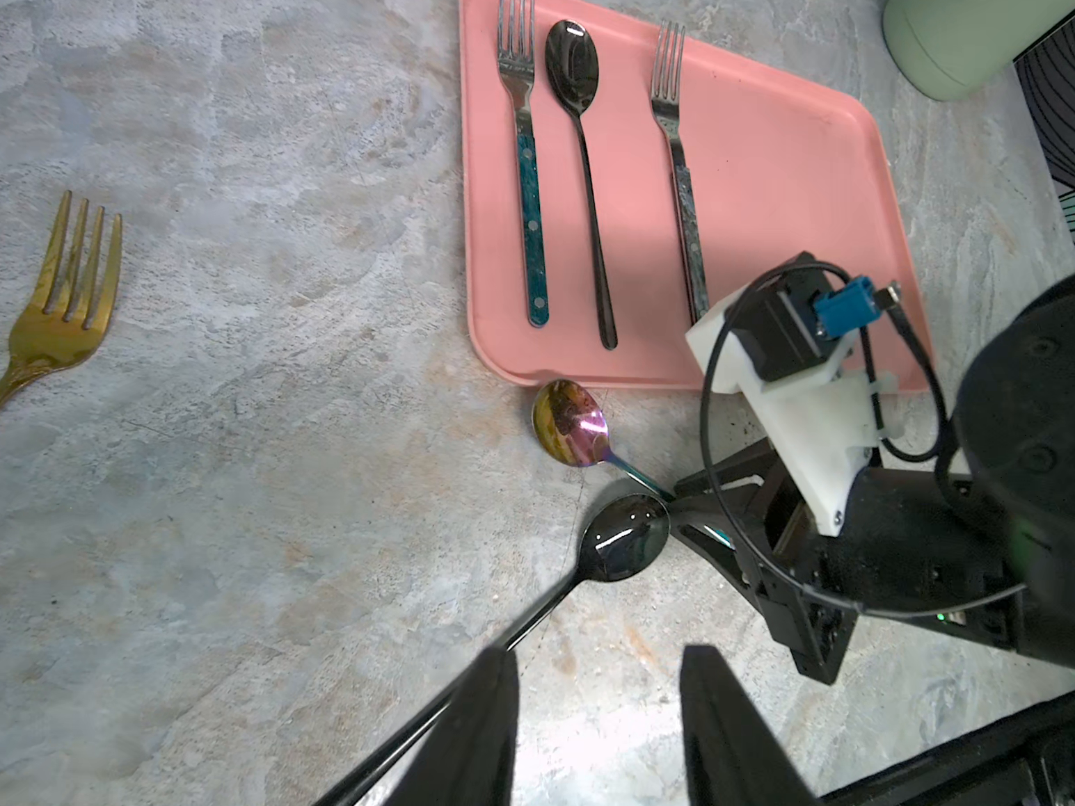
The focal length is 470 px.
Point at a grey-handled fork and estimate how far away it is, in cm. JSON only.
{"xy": [665, 81], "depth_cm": 35.6}
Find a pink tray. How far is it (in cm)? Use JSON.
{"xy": [785, 157], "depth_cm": 39.3}
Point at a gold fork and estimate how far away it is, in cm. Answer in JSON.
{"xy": [58, 334], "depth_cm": 19.2}
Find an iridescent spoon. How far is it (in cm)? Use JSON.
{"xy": [568, 415], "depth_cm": 24.7}
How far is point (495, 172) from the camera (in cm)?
28.6
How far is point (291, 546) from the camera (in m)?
0.208
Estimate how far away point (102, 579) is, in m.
0.183
